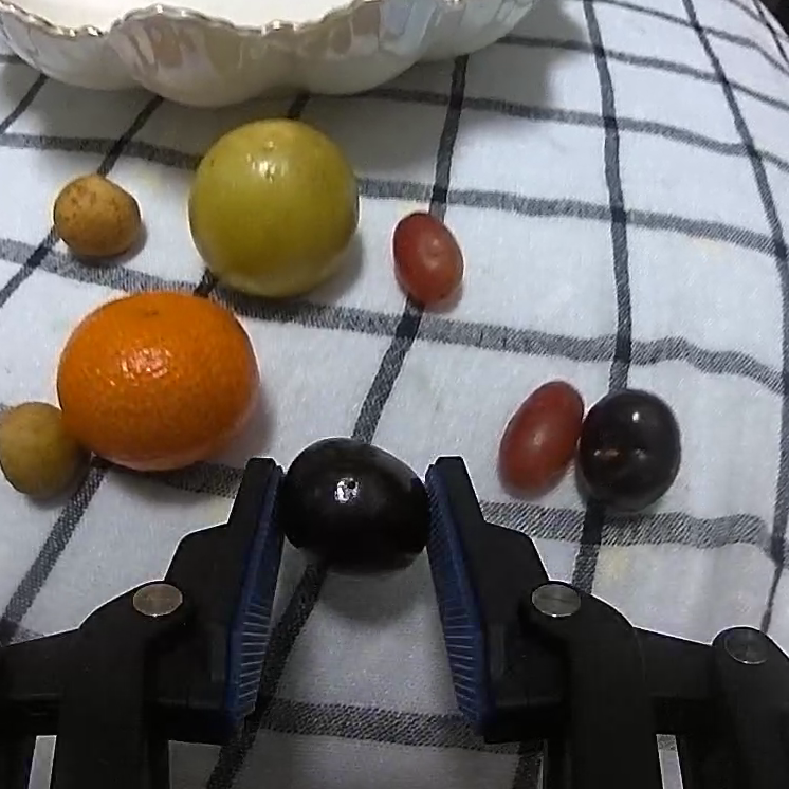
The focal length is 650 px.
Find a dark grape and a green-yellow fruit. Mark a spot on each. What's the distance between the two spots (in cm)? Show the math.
Dark grape: at (353, 505), depth: about 10.8 cm
Green-yellow fruit: at (274, 205), depth: about 16.1 cm
Gap in the image plane: about 6.2 cm
Depth gap = 16.1 - 10.8 = 5.3 cm
Straight-line distance = sqrt(gap in the image plane^2 + depth gap^2) = sqrt(6.2^2 + 5.3^2) = 8.2 cm
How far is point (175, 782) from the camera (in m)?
0.109
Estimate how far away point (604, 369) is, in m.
0.171
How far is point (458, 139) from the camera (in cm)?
22.9
